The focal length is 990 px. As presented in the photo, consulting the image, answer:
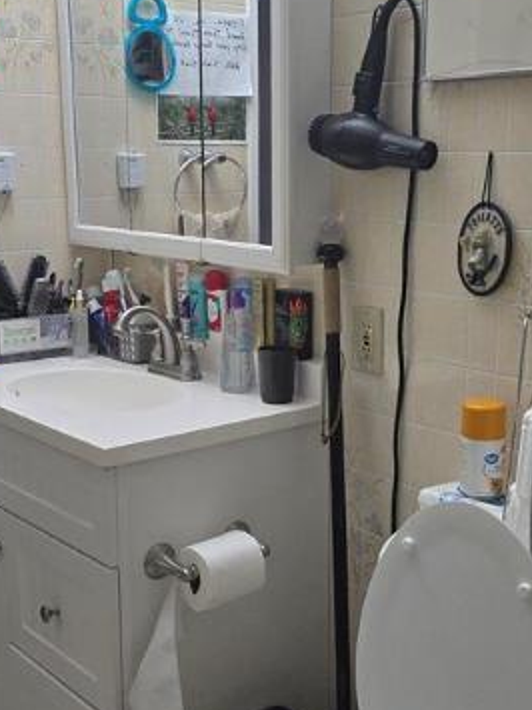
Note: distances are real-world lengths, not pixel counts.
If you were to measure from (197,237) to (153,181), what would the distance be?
0.20m

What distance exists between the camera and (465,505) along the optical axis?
4.18ft

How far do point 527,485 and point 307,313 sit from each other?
64cm

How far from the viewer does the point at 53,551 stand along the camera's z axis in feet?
5.63

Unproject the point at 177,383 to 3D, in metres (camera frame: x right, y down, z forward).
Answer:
(-0.18, 0.06, 2.01)

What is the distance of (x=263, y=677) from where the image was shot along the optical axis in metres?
1.79

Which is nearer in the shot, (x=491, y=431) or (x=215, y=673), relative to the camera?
(x=491, y=431)

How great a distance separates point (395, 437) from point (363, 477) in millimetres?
127

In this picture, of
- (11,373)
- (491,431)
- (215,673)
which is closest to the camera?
(491,431)

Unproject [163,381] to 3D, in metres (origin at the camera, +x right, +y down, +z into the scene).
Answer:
(-0.21, 0.05, 2.03)

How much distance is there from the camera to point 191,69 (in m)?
1.93

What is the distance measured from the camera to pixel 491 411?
4.64 ft

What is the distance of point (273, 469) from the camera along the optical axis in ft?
5.77

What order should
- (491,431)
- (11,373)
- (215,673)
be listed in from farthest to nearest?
1. (11,373)
2. (215,673)
3. (491,431)

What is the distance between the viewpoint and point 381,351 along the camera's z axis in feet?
5.62

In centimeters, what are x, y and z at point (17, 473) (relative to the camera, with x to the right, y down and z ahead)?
(-45, 21, 180)

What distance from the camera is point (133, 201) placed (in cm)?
213

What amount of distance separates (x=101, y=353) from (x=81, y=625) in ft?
2.47

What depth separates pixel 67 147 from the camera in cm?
226

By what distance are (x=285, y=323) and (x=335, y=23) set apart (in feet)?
1.78

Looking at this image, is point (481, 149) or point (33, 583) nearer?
point (481, 149)

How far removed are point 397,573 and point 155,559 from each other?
41cm

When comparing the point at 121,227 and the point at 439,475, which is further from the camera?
the point at 121,227
